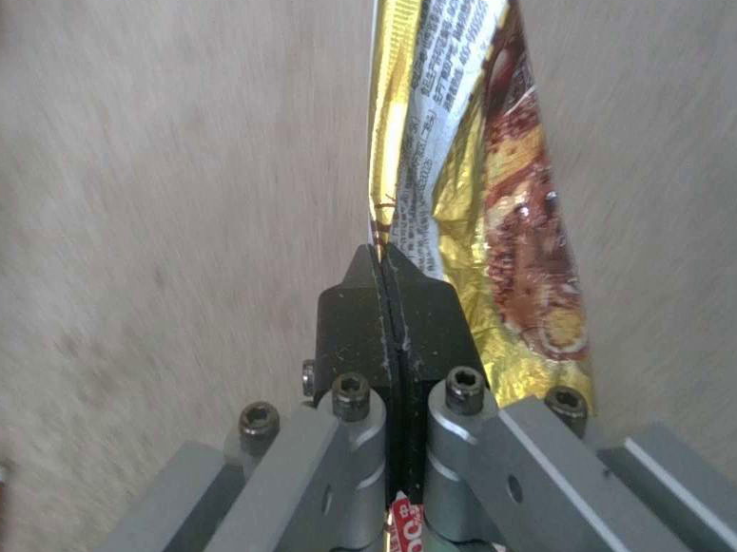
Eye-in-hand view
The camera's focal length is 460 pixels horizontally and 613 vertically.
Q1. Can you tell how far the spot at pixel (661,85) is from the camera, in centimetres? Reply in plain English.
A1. Roughly 30.5 cm.

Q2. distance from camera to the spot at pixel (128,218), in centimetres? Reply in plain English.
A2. Estimated at 29.0 cm.

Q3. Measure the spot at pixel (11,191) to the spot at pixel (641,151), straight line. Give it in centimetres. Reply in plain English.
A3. Close to 39.9 cm.

